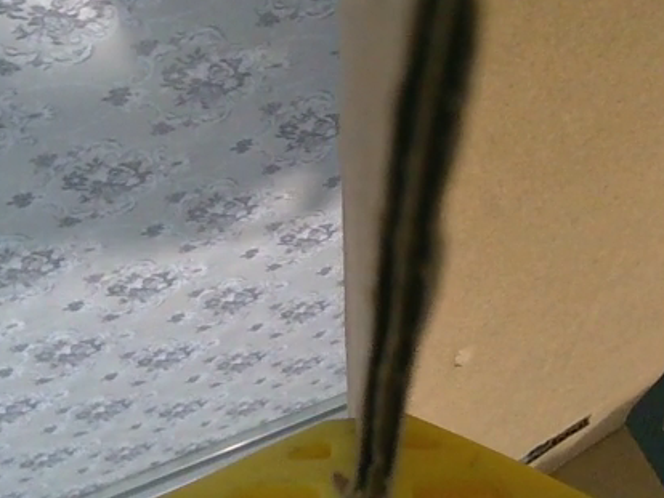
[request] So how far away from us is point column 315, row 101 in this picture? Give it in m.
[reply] 0.388m.
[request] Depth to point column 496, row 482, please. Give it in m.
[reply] 0.072m.
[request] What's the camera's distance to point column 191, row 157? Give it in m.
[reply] 0.385m.
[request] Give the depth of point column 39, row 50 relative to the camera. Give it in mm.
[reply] 293mm.
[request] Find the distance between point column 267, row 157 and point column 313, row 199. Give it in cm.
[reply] 6.5cm.
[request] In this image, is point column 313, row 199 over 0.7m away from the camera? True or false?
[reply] False.
